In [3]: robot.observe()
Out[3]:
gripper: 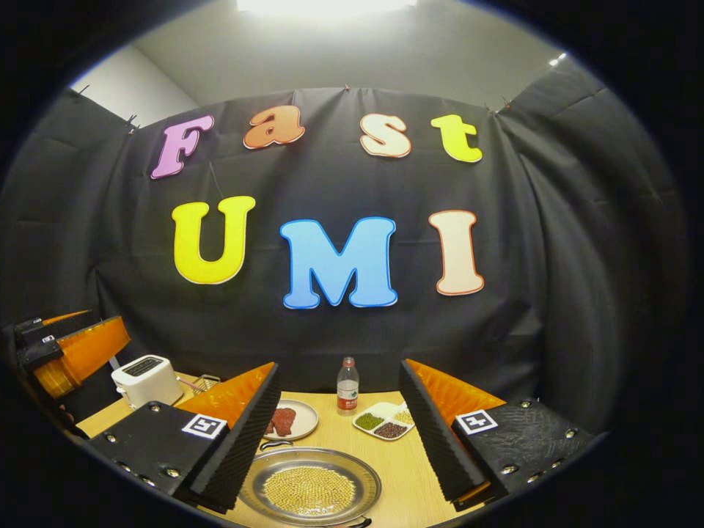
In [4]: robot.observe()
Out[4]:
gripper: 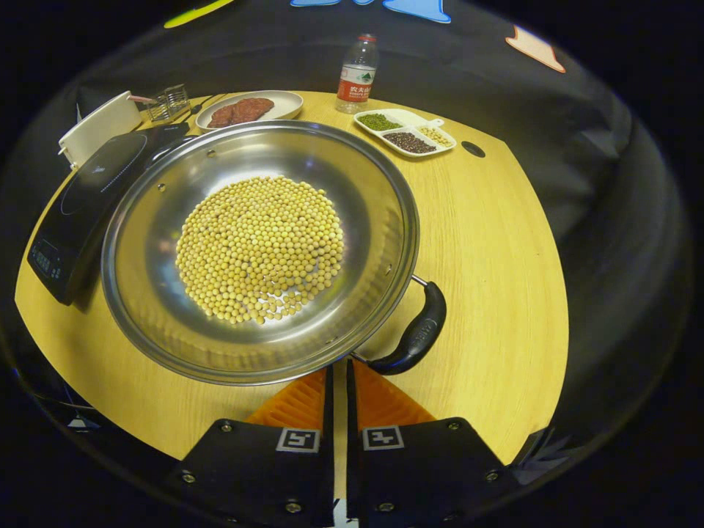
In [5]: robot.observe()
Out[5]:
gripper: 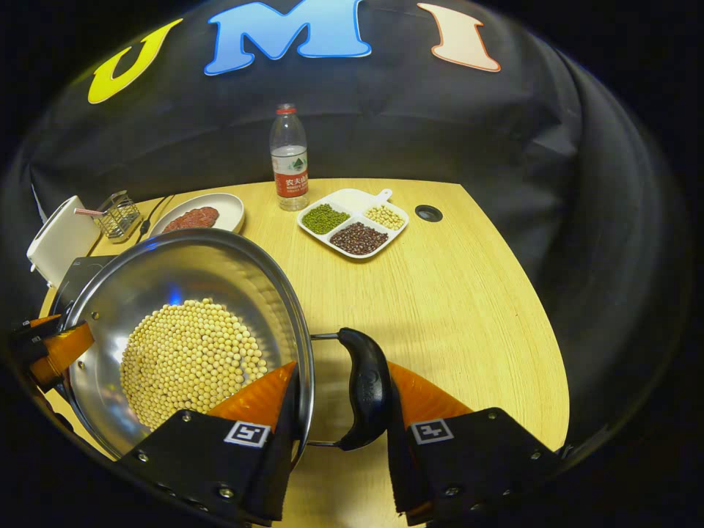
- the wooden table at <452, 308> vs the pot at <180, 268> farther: The wooden table.
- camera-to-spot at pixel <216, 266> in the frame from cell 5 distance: 0.183 m.
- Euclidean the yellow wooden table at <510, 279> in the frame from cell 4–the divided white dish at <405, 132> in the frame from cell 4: 0.299 m.
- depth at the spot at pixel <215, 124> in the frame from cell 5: 0.423 m.
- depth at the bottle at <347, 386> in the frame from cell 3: 0.532 m.
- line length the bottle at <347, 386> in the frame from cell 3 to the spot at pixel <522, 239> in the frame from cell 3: 0.778 m.
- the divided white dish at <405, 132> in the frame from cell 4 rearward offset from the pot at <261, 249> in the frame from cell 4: 0.141 m.
